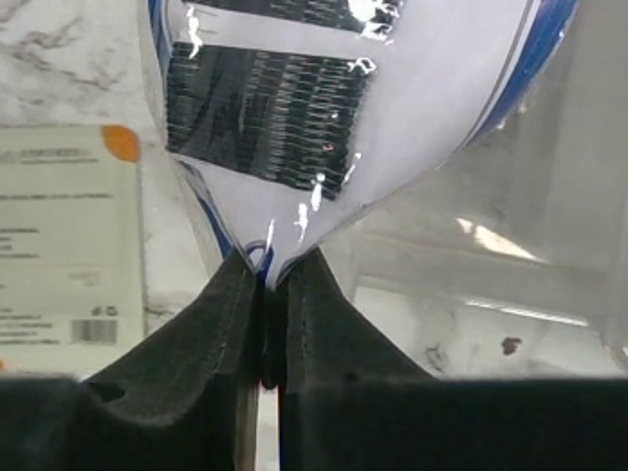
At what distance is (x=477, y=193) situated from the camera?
31.6cm

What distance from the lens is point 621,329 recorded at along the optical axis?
321 mm

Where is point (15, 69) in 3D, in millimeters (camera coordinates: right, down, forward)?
(-138, -77, 319)

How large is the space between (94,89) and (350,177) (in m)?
0.232

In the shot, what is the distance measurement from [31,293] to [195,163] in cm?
23.7

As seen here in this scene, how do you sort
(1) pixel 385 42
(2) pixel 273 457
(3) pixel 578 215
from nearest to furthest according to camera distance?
(2) pixel 273 457 → (1) pixel 385 42 → (3) pixel 578 215

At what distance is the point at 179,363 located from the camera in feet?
0.282

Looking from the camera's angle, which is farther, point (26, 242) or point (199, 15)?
point (26, 242)

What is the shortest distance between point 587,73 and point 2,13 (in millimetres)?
266

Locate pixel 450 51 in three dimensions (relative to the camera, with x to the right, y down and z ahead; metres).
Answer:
(0.022, -0.030, 0.114)

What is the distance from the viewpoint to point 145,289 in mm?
331

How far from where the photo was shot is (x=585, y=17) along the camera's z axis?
0.987 ft

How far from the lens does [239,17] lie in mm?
118

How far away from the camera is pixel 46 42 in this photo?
12.45 inches

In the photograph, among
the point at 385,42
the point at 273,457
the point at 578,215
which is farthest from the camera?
the point at 578,215

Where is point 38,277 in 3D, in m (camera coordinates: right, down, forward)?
(-0.127, 0.019, 0.329)

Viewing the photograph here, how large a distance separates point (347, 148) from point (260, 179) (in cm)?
1.6

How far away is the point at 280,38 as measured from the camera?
117 millimetres

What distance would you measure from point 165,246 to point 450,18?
23.7cm

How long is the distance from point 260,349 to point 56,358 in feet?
0.899

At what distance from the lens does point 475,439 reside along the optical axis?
33 millimetres

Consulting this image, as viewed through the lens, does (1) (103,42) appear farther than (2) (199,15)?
Yes

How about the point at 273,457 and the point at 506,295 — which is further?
the point at 506,295
